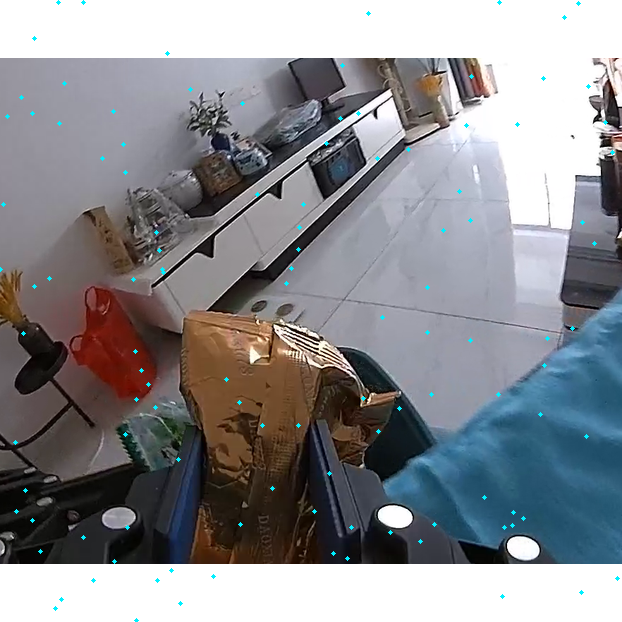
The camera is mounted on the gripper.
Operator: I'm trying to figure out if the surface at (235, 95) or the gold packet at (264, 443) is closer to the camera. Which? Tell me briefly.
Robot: Closer: the gold packet at (264, 443)
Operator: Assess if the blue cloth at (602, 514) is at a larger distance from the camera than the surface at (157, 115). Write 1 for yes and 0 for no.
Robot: 0
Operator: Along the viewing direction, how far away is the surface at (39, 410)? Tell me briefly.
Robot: Estimated at 1.42 metres.
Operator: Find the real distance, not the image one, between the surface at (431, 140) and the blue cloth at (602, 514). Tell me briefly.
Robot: About 2.86 metres, straight-line.
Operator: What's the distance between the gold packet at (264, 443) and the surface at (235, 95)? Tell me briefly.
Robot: Close to 2.22 metres.
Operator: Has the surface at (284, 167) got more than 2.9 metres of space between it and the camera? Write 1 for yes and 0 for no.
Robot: 0
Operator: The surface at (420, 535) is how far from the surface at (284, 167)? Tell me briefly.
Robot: Close to 1.90 metres.
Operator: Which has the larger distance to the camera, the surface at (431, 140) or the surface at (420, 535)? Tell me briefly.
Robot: I think the surface at (431, 140).
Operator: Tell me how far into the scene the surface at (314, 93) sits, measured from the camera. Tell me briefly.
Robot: 2.32 metres.
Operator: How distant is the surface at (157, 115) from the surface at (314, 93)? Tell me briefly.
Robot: About 1.03 metres, straight-line.
